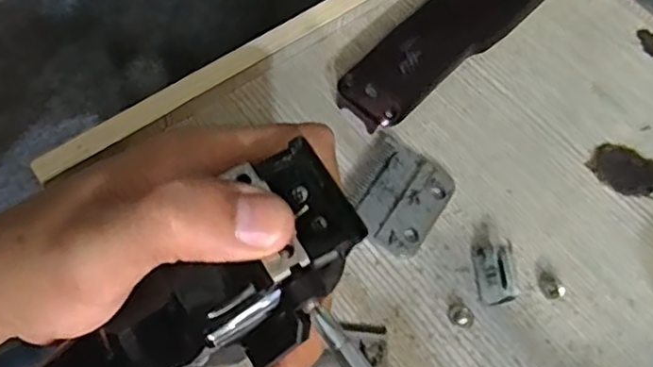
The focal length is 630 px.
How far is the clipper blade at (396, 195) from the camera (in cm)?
27.4
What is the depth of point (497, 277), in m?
0.245
